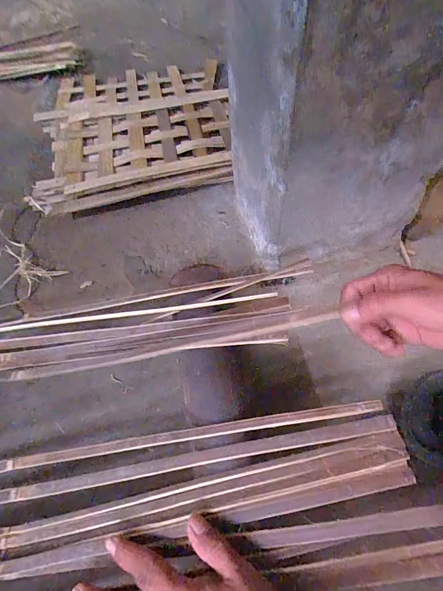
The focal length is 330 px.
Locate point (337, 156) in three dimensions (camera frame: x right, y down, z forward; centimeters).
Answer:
(11.7, -14.0, 33.7)

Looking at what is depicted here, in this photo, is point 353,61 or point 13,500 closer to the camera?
point 353,61

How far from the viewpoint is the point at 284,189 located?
1.161 feet

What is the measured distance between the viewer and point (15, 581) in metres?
0.271

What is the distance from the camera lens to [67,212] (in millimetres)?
548

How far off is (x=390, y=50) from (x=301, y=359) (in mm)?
322

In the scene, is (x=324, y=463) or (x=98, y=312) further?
(x=98, y=312)

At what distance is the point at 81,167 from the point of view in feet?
1.902

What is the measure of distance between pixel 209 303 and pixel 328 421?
0.548 ft

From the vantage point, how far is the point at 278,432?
298mm

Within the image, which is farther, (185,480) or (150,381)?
(150,381)

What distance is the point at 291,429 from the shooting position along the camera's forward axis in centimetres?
29.7

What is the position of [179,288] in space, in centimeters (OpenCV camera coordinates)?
(-5.0, -0.8, 39.4)

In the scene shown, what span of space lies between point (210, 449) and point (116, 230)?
39.0 centimetres

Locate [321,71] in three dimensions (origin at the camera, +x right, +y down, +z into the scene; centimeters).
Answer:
(8.0, -17.8, 26.6)

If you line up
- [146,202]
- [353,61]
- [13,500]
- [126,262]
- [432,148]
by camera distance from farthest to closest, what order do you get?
[146,202]
[126,262]
[432,148]
[13,500]
[353,61]

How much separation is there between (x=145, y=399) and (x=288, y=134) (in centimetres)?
33.2

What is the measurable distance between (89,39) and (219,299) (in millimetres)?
1045

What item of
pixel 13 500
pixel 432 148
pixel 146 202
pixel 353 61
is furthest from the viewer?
pixel 146 202

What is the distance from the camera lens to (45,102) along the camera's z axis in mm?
765

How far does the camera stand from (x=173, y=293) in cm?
39.1

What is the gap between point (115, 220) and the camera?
56.6 cm

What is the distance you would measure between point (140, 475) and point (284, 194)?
311mm
